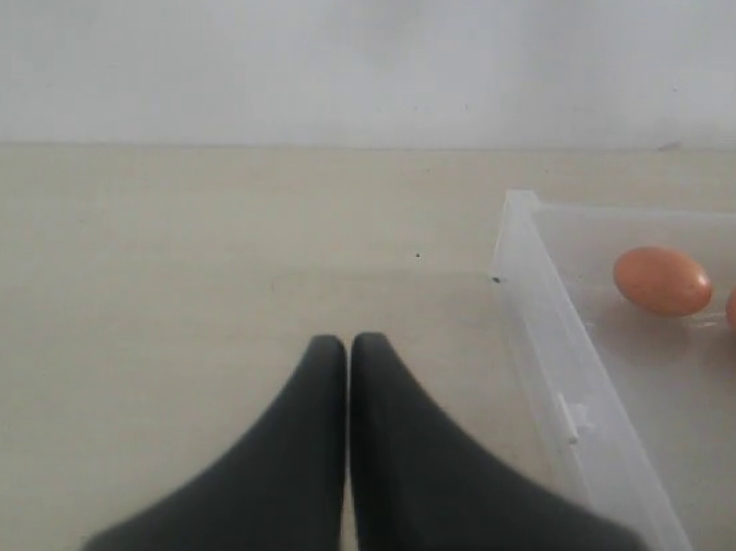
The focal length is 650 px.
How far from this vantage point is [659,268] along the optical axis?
0.35 metres

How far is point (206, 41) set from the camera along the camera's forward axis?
475 millimetres

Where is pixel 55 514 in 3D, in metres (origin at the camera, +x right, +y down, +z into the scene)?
(-0.119, 0.090, 0.253)

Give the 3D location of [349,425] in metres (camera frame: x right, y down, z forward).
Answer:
(-0.003, 0.021, 0.094)

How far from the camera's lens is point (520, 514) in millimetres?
62

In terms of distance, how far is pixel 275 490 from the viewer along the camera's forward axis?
67mm

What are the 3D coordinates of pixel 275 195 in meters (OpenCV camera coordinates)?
(-0.066, -0.057, 0.458)

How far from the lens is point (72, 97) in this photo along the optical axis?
0.49 metres

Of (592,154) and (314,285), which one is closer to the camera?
(314,285)

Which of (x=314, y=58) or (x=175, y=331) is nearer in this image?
(x=175, y=331)

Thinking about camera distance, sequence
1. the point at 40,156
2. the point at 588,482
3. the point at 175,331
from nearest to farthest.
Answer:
the point at 588,482, the point at 175,331, the point at 40,156

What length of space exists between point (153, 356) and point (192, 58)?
262 mm

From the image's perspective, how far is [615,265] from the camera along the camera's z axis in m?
0.37

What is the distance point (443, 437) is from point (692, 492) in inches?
9.73

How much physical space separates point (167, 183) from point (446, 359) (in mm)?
250

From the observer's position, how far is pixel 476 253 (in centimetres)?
41.1

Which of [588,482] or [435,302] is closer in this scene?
[588,482]

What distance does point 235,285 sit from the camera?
1.214 ft

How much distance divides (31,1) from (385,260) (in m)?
0.32

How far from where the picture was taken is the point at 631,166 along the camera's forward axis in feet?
1.76

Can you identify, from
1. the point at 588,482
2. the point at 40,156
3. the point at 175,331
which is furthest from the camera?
the point at 40,156

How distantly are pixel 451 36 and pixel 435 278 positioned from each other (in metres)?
0.21

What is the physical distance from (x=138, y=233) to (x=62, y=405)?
0.14 metres
